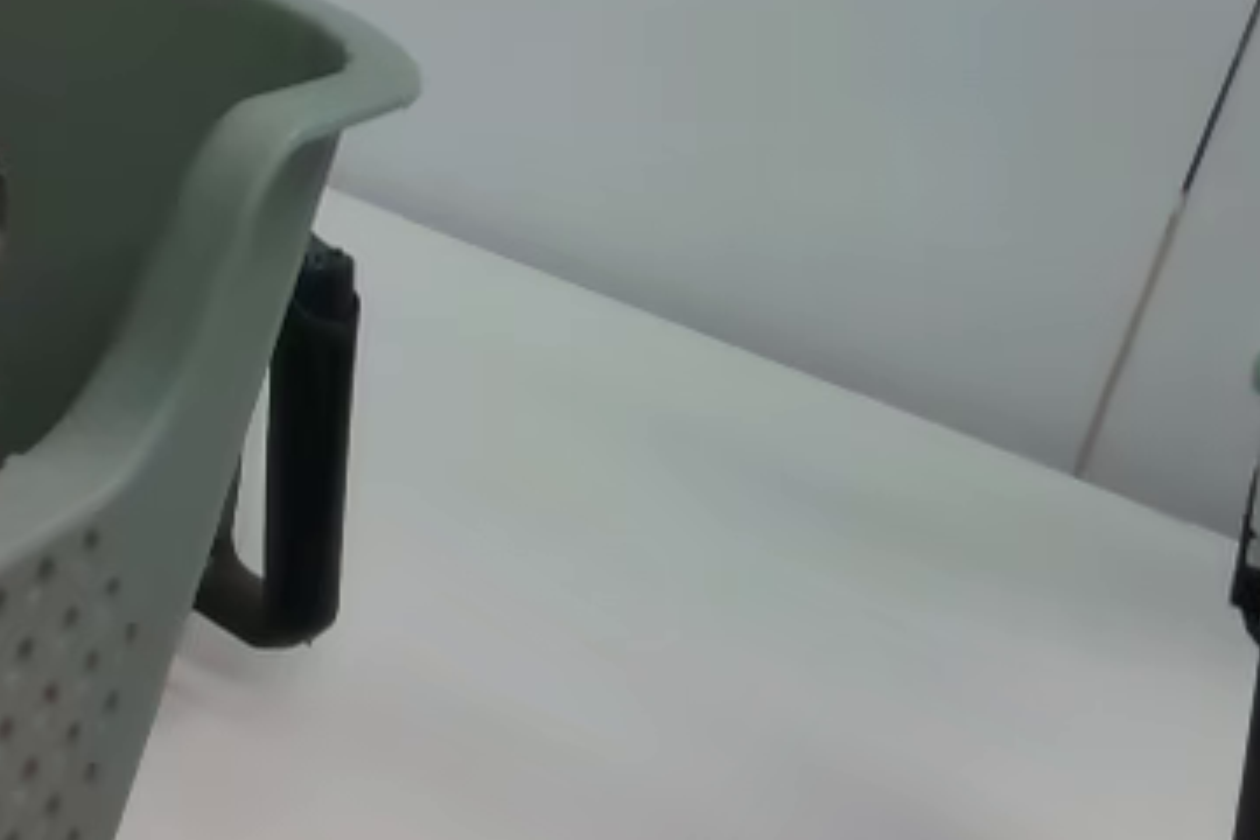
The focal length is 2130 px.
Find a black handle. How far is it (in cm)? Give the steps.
Position in the image: (281, 607)
Edges: (254, 646), (356, 300)
Size in the image = sqrt((356 - 254)^2 + (646 - 300)^2) = 361 px
Actual size ≈ 8.2 cm
Depth = focal length * actual size / size in the image = 2130 * 8.2 / 361 = 48.4 cm
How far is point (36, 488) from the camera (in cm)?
21.6
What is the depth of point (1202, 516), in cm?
85.8
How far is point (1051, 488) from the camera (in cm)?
80.8
